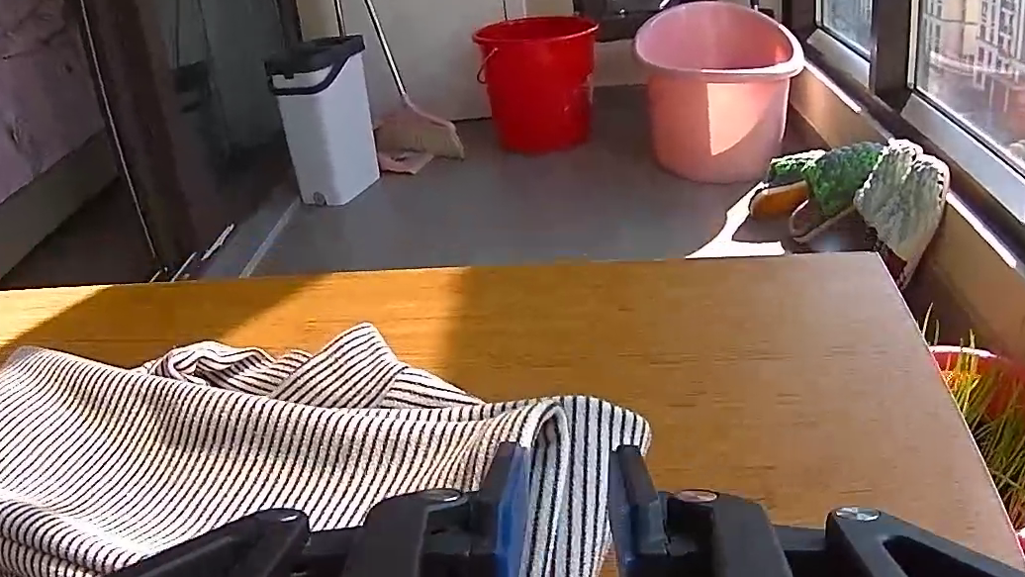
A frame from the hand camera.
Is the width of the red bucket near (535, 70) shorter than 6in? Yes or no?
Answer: No.
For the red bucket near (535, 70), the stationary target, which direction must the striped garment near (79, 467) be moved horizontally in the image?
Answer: Right.
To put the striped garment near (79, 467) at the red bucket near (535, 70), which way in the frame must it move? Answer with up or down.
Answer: Up.
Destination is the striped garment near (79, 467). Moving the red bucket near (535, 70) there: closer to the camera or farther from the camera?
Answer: Closer.
